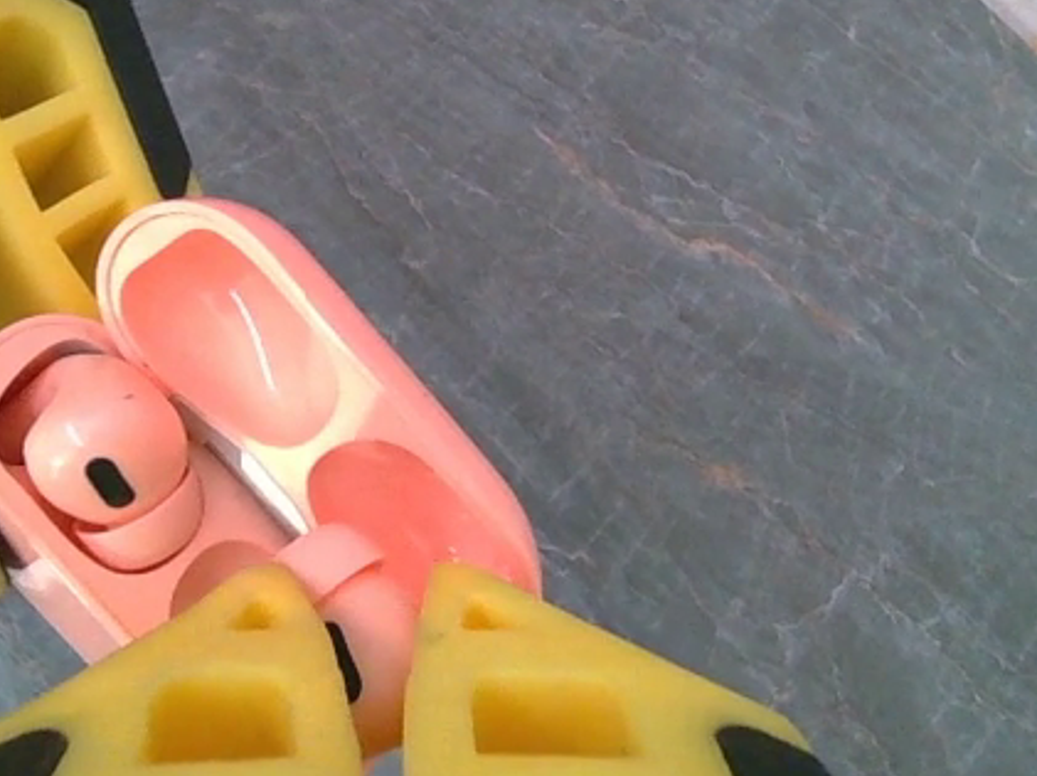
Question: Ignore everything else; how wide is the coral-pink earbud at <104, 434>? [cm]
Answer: 1.5 centimeters

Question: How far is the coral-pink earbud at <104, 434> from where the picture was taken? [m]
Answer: 0.093 meters

